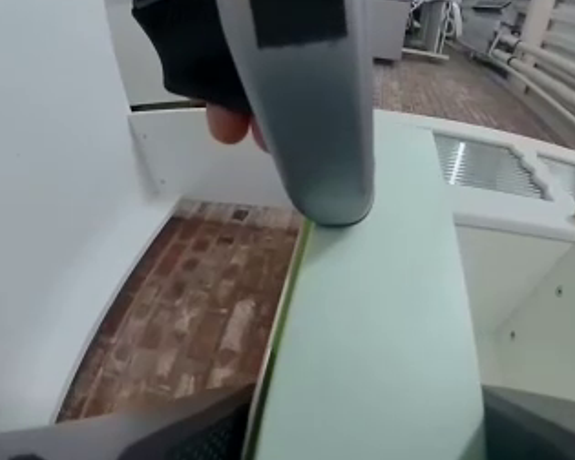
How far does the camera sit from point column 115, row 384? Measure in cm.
around 48.0 cm

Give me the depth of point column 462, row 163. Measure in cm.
around 34.1 cm

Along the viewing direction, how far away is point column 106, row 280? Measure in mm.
around 562 mm

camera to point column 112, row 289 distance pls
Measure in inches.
around 21.5 in

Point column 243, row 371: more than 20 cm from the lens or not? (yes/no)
yes

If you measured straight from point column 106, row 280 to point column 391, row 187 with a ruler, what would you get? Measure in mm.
around 635 mm

